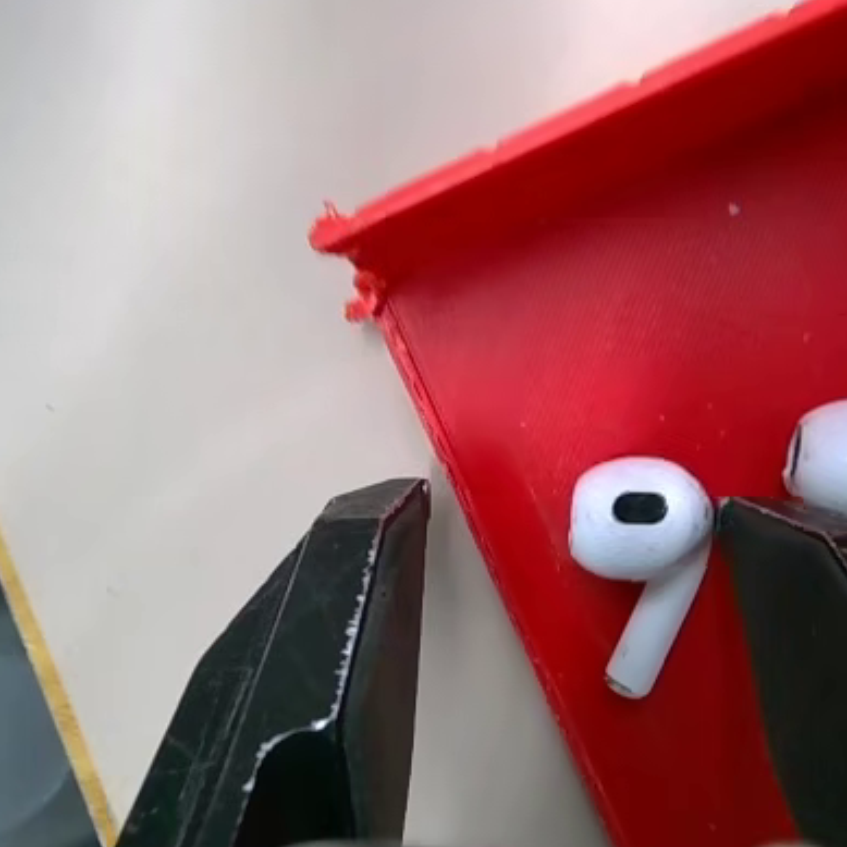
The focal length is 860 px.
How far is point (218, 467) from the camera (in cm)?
11.6
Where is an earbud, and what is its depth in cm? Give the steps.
Pixel: (643, 514)
Edges: (620, 694), (649, 458)
Apparent size = sqrt((649 - 620)^2 + (694 - 458)^2) = 238 px
Actual size: about 3.0 cm
Depth = focal length * actual size / apparent size = 860 * 3.0 / 238 = 10.8 cm
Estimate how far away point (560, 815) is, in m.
0.113
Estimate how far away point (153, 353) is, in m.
0.116
